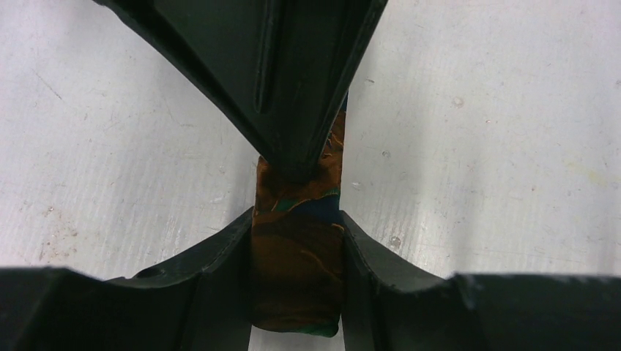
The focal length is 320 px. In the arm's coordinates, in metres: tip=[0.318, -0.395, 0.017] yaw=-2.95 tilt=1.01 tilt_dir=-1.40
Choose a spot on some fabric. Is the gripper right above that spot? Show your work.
Fabric: pixel (296, 237)
Spot straight below the gripper: (297, 215)
Offset right in the image ≈ -0.001 m
Offset up in the image ≈ -0.008 m
Image right, in the arm's axes = (cos(yaw), sin(yaw)) = (cos(-2.95), sin(-2.95)) = (-0.982, -0.190)
Image up, in the arm's axes = (-sin(yaw), cos(yaw)) = (0.190, -0.982)
Move = offset right * image right + offset up * image up = -0.001 * (-0.982, -0.190) + (-0.008) * (0.190, -0.982) = (-0.001, 0.008) m
Goal = tip + move = (0.318, -0.395) + (-0.001, 0.008) = (0.317, -0.387) m
Distance to move = sqrt((-0.001)^2 + 0.008^2) = 0.008 m
Lined up (within 0.02 m)? 0.008 < 0.02, so yes
